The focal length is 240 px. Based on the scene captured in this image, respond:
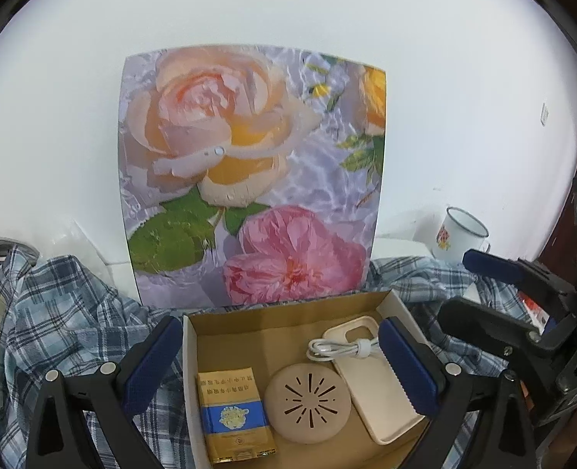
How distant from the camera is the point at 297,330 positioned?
0.25 metres

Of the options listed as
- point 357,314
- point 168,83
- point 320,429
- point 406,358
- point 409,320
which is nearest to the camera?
point 406,358

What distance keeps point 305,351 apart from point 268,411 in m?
0.08

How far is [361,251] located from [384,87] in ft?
0.70

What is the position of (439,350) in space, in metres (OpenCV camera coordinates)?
(0.196, 0.144, 0.231)

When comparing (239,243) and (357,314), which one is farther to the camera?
(357,314)

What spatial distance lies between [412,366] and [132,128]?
0.28 m

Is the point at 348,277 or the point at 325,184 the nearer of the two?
the point at 325,184

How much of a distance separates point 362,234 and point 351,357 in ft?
0.48

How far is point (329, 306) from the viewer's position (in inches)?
9.86

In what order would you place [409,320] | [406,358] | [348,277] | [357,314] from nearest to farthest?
1. [406,358]
2. [409,320]
3. [357,314]
4. [348,277]

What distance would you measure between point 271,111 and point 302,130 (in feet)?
0.12

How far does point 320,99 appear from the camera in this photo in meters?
0.22

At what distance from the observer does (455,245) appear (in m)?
0.37

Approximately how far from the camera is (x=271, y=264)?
0.27 metres

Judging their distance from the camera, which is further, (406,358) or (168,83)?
(168,83)

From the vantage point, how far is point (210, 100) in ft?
0.64

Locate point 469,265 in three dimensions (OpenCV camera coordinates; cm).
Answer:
(15.5, 2.4, 15.7)

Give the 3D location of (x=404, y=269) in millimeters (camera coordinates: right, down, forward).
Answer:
(182, 53, 337)

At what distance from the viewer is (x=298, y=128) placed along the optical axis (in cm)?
22.7

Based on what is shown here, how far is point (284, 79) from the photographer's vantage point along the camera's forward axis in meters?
0.21

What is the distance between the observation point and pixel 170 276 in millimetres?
241

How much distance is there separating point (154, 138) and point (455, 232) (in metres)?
0.48
